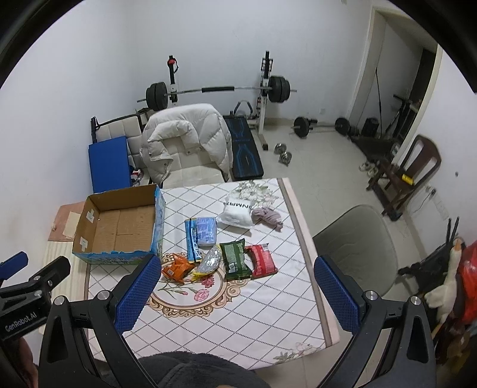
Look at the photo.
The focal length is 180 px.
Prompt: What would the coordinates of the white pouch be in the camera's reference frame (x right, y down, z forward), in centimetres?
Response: -0.5, 3.9, 60.4

